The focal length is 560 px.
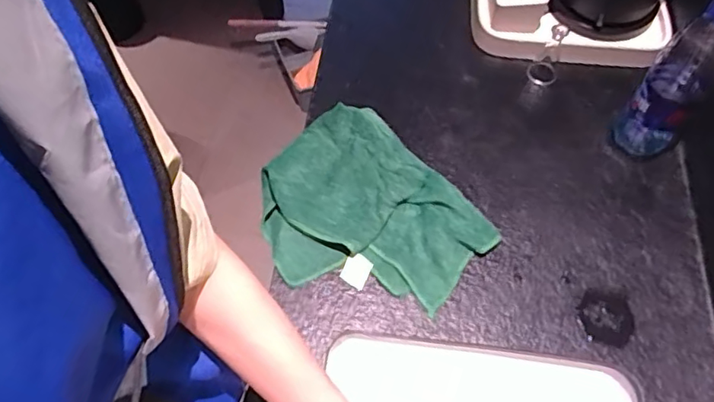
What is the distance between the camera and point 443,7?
2.865 feet

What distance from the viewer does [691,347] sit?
567mm

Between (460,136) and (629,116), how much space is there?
200 mm

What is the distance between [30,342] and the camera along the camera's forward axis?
0.668 feet

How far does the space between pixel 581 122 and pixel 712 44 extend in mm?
177

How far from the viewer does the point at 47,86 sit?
0.689 feet

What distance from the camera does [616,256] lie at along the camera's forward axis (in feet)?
2.068

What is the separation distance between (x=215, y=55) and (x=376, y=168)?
129.4 cm

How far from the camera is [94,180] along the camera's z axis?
0.236 m

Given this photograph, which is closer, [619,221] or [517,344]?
[517,344]

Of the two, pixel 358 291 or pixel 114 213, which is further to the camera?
pixel 358 291

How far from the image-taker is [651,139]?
678 millimetres

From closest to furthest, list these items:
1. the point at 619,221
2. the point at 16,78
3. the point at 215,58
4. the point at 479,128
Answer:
the point at 16,78 < the point at 619,221 < the point at 479,128 < the point at 215,58

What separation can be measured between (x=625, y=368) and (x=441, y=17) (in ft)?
1.824

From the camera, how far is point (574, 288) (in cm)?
60.8

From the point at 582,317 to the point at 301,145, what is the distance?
1.191 ft

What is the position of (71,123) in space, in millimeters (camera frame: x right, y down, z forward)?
(-114, -31, 223)

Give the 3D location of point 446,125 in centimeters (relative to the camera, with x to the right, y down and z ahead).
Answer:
(11.6, -9.8, 72.1)

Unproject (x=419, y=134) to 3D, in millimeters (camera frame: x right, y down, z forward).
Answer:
(79, -84, 700)

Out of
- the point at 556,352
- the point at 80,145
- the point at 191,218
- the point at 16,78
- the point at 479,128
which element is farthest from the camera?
the point at 479,128

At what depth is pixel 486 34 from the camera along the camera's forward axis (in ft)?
2.489

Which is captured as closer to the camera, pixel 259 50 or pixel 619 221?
pixel 619 221

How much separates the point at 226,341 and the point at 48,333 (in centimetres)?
18.5
